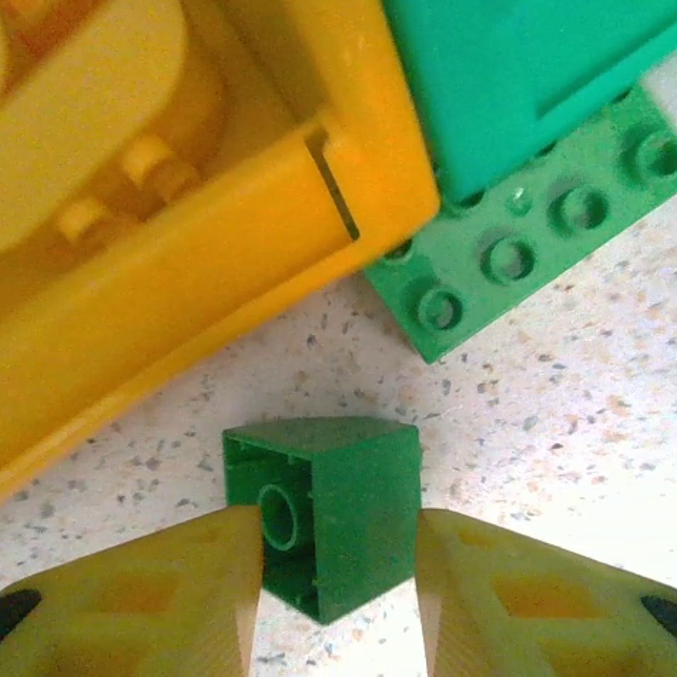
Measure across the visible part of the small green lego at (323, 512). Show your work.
Actual size ≈ 4.0 cm
Edge pixels: (321, 417), (327, 625)
Apparent size = √((327 - 321)² + (625 - 417)²) = 208 px
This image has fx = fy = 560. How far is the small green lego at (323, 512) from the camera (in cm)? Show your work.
Distance = focal length × actual size / apparent size = 560 × 4.0 / 208 = 10.8 cm
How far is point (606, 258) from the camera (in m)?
0.123
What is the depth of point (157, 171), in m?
0.099
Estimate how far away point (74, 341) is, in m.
0.086
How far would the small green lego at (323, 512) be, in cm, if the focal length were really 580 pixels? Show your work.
Distance = focal length × actual size / apparent size = 580 × 4.0 / 208 = 11.2 cm
